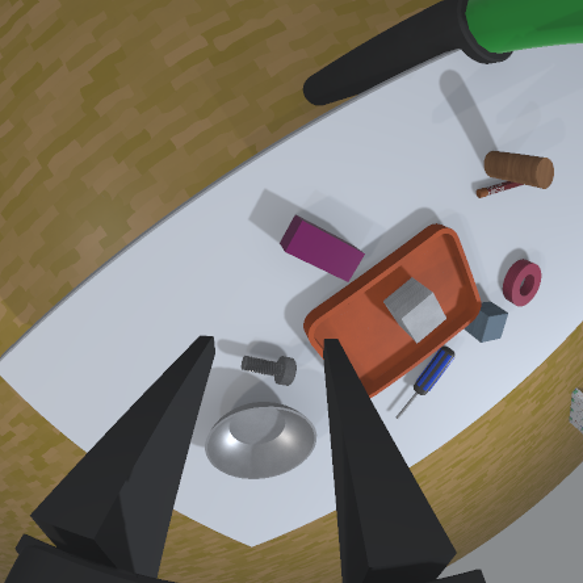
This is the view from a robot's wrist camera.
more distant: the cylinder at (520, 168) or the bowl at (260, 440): the bowl
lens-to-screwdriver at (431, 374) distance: 0.41 meters
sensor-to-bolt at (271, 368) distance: 0.35 meters
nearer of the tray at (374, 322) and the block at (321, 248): the block
